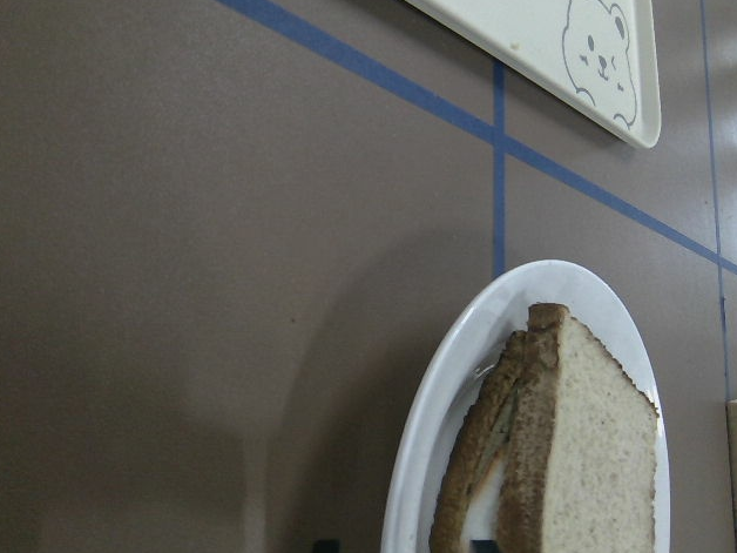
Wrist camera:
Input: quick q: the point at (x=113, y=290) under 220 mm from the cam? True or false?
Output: true
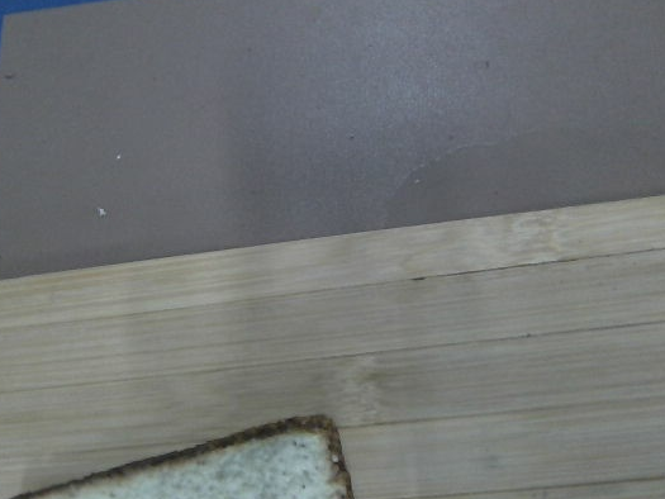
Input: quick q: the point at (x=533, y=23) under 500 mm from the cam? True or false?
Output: true
